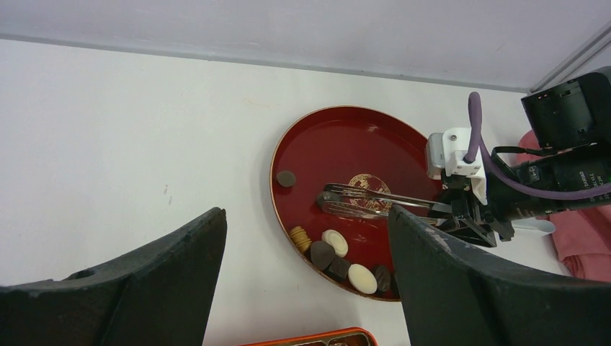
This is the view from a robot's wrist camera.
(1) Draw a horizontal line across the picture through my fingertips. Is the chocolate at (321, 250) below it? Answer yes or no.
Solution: Yes.
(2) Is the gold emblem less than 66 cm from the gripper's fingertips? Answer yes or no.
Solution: Yes.
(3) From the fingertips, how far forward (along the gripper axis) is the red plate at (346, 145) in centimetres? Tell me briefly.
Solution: About 26.4 cm along the axis.
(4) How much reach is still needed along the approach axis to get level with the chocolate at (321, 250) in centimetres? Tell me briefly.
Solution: About 8.5 cm.
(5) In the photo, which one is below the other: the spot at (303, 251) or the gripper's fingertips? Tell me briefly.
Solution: In the photo, the spot at (303, 251) is below the gripper's fingertips.
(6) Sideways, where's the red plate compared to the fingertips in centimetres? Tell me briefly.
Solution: Roughly 6.1 cm right for the red plate.
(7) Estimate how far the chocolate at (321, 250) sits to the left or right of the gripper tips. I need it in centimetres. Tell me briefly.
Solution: Best guess: 1.6 cm right.
